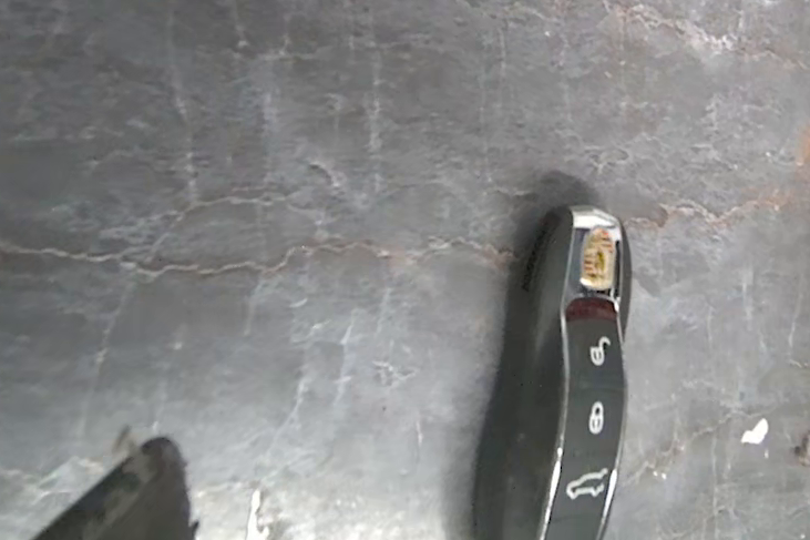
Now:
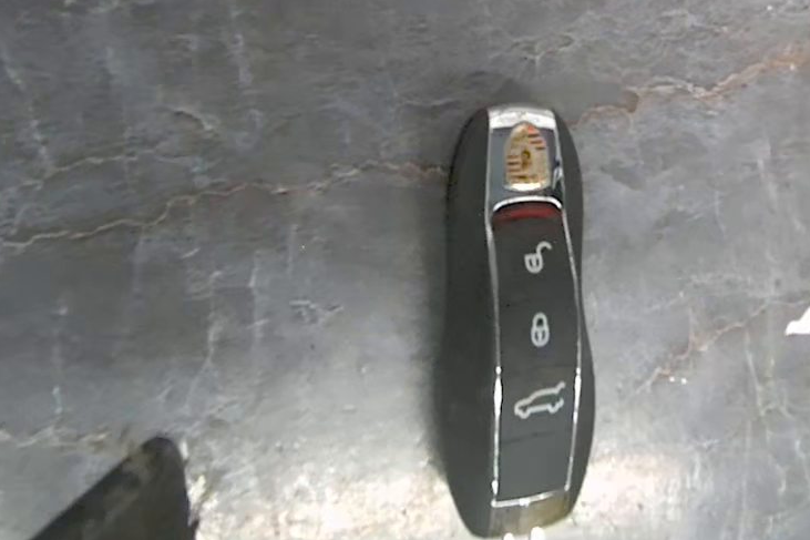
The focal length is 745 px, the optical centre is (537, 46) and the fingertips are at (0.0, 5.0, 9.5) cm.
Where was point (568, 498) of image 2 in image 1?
out of view
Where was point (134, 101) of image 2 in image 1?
[279, 148]
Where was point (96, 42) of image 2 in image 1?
[258, 87]
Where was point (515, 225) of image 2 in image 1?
[584, 319]
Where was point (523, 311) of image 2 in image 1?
[586, 399]
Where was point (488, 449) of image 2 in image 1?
[536, 526]
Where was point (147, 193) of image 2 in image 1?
[273, 239]
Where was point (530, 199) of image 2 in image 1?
[597, 296]
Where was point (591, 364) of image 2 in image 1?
[619, 454]
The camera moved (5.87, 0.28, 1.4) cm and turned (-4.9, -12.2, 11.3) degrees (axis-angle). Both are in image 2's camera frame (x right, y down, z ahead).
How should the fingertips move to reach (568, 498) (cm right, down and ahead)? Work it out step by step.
Match in image 1: out of view, so can't triangulate
Depth ≈ 14.9 cm
Right of the camera ≈ 0.6 cm
Down from the camera ≈ 8.5 cm
Offset = (right, down, depth) − fingertips = (0.6, 8.5, 14.9) − (0.0, 5.0, 9.5) = (0.6, 3.5, 5.4) cm
Between the fingers? no
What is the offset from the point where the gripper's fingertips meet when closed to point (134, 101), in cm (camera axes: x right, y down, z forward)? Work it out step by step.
Match in image 1: (279, 148)
Lens distortion: small
With the camera's turn undone = (279, 148) rotated by (4.9, 12.2, -11.3) degrees = (465, 111)
Shift in x = 465 − 134 = 331 px
Pixels from centre = 465 − 537 = -72 px
Depth = (focal length × move right − pixels from centre × move ahead) ÷ shift = (745 × 5.87 − (-72) × 1.4) ÷ 331 = (4373.15 − (-100.8)) ÷ 331 = 4473.95 ÷ 331 = 13.5 cm
Right of the camera = (x − centre x) × depth ÷ focal length = (134 − 537) × 13.5 ÷ 745 = -7.3 cm
Down from the camera = (y − centre y) × depth ÷ focal length = (101 − 46) × 13.5 ÷ 745 = 1.0 cm
Offset = (right, down, depth) − fingertips = (-7.3, 1.0, 13.5) − (0.0, 5.0, 9.5) = (-7.3, -4.0, 4.0) cm
Between the fingers? no
